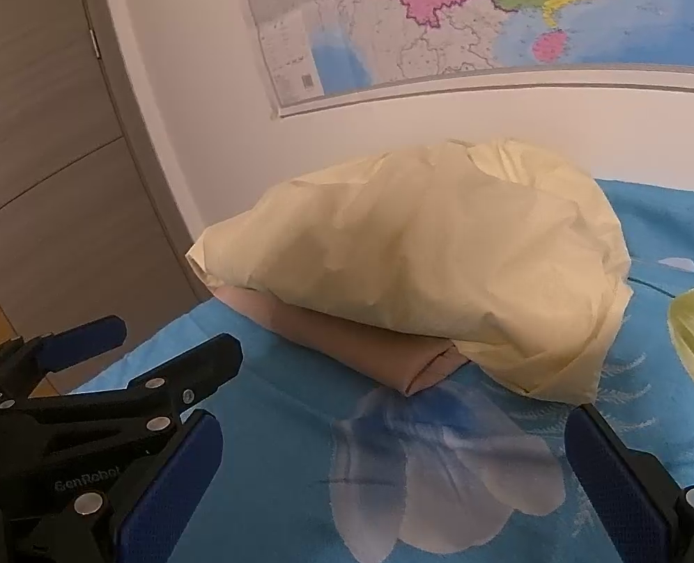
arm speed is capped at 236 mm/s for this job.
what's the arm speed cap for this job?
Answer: 236 mm/s
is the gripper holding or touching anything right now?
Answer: no, the gripper is open and isn't holding anything.
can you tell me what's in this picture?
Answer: an open black gripper faces a puffy cream-coloured bundle resting on a folded pinkish cloth, on a blue floral sheet near a wall.
Looking at this photo, is point (x=31, y=170) or the folded pinkish cloth at (x=391, y=359) farther from where the picture was taken?
Answer: Point (x=31, y=170) is the more distant one.
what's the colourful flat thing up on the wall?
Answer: a map
Say whether point (x=580, y=139) sits closer to the lens than point (x=338, y=456) does.
Answer: No
